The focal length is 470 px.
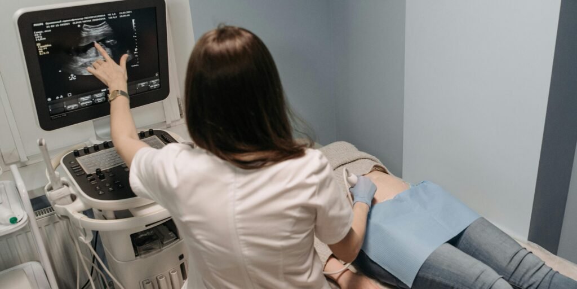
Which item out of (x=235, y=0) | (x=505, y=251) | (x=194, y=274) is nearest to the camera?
(x=194, y=274)

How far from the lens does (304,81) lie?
2.33m

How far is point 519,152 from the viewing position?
160 centimetres

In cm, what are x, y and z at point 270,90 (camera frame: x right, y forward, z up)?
(-4, 92, 11)

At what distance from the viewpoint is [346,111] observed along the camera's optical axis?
240 centimetres

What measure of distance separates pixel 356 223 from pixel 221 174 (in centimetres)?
43

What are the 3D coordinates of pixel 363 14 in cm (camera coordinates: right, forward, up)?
(34, 211, 58)

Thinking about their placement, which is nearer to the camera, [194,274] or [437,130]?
[194,274]

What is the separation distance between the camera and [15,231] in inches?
50.5

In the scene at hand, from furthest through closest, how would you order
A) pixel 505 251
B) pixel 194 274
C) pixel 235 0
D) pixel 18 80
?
pixel 235 0 → pixel 18 80 → pixel 505 251 → pixel 194 274

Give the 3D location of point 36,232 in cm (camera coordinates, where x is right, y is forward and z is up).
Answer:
(-73, 136, -26)

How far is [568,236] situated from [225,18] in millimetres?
1636

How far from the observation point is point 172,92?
202 cm

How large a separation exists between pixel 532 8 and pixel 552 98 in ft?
0.96

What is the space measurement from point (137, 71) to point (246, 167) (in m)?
0.76

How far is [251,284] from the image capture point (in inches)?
40.2

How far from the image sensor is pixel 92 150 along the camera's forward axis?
147 cm

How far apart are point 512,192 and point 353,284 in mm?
704

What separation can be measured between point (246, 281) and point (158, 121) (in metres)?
1.19

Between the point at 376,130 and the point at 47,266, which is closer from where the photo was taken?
the point at 47,266

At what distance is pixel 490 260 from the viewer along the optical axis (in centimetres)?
138

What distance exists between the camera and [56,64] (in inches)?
50.8

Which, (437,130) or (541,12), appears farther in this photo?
(437,130)
